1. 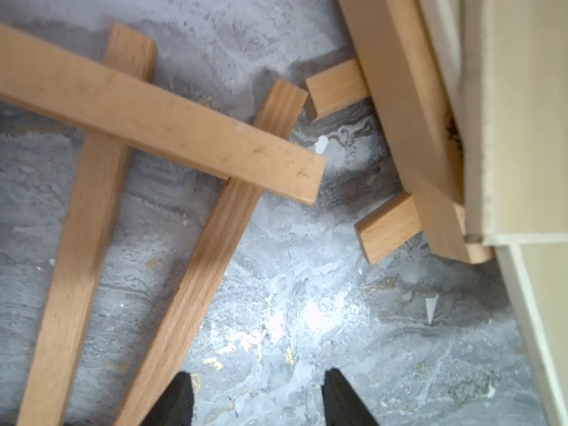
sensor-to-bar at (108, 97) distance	9.4 centimetres
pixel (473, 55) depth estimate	10.0 centimetres
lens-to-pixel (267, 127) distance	13.8 centimetres
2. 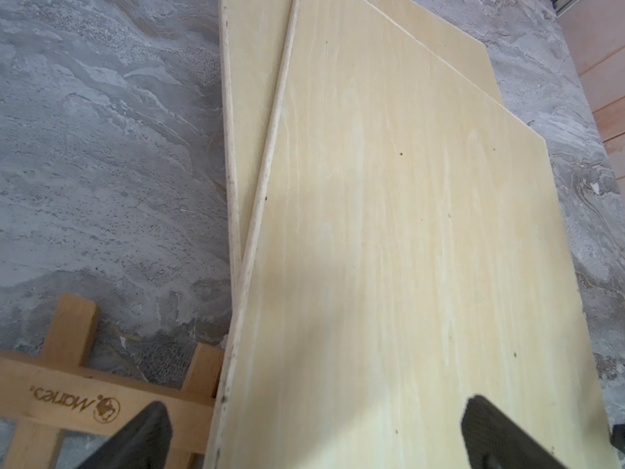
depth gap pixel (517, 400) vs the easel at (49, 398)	4.4 centimetres
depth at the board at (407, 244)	17.0 centimetres
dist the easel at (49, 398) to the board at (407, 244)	18.9 centimetres
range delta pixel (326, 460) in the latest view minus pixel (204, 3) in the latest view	-14.6 centimetres
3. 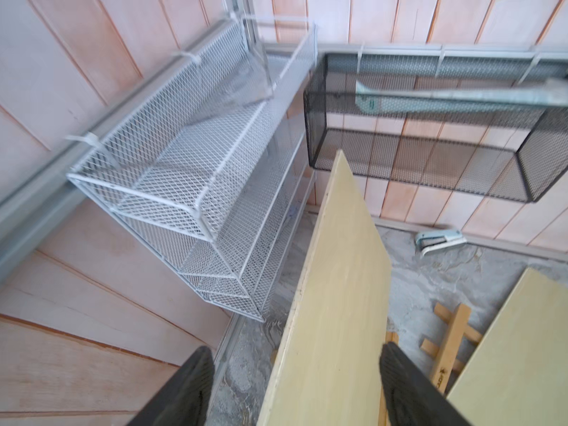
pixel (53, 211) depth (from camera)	21.9 centimetres
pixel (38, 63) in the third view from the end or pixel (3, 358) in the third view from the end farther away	pixel (3, 358) in the third view from the end
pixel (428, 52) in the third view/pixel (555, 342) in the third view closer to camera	pixel (428, 52) in the third view
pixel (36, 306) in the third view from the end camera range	13.4 centimetres
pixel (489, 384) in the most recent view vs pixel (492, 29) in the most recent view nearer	pixel (492, 29) in the most recent view
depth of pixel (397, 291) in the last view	50.7 centimetres
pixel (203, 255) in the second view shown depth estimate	21.5 centimetres
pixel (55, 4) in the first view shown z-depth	12.2 centimetres
